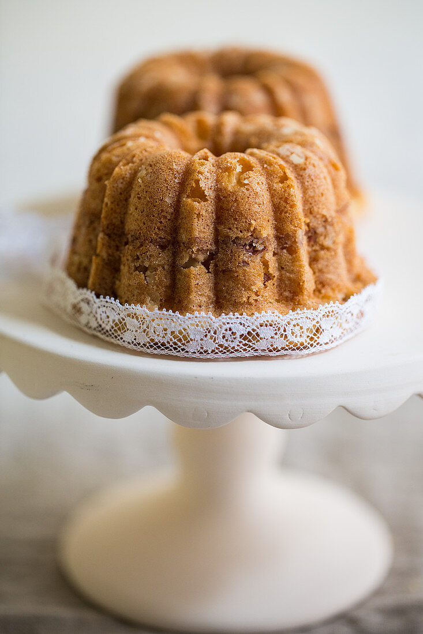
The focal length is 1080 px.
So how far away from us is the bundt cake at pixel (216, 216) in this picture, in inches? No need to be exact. 14
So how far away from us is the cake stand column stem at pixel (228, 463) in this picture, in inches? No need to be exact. 18
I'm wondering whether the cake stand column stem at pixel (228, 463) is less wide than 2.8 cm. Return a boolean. False
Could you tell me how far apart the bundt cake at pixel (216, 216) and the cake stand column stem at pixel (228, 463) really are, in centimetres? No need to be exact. 14
